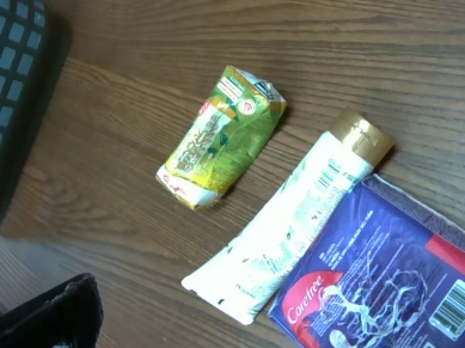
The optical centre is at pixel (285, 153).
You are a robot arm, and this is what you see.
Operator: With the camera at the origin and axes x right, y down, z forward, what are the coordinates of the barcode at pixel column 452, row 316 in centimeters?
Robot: (10.0, 9.8, 23.2)
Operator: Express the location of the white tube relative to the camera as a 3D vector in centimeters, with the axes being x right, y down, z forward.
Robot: (-4.0, 10.4, 31.7)
